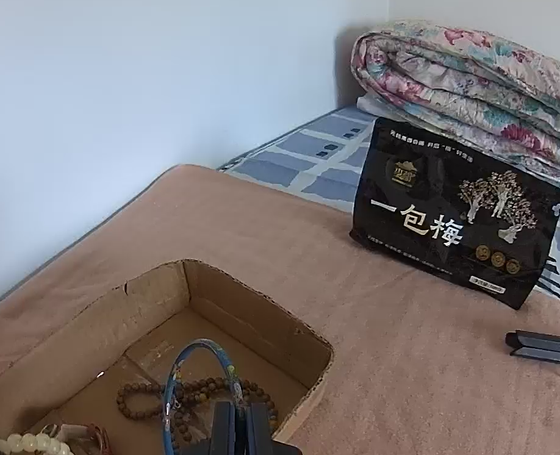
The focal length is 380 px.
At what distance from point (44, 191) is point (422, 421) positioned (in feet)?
1.547

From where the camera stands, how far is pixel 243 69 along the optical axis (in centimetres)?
66.4

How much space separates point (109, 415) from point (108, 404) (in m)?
0.010

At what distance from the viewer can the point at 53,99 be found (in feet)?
1.219

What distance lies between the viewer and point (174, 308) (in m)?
0.332

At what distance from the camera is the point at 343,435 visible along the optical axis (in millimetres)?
249

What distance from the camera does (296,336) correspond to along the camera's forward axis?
0.876ft

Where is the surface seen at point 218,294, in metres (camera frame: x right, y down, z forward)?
(-0.053, 0.057, 0.314)

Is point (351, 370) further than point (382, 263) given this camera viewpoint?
No

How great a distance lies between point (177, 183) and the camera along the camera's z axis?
542 mm

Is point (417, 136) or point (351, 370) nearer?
point (351, 370)

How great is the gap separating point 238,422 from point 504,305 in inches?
15.59

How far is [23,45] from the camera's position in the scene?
12.31 inches

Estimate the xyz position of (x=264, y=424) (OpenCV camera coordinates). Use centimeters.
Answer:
(-0.4, 5.5, 9.6)

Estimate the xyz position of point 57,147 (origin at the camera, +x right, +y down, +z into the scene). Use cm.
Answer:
(-26.3, -11.1, 39.6)

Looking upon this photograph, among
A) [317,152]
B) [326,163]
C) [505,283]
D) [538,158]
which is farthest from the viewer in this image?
[538,158]

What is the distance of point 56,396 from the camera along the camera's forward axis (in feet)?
0.790

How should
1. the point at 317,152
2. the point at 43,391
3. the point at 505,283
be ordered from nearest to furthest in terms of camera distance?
the point at 43,391, the point at 505,283, the point at 317,152

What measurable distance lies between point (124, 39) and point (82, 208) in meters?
0.239

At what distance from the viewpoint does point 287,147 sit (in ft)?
2.525

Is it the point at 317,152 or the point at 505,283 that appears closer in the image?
the point at 505,283

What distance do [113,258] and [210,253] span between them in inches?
4.62

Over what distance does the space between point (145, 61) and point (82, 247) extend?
27.3 cm
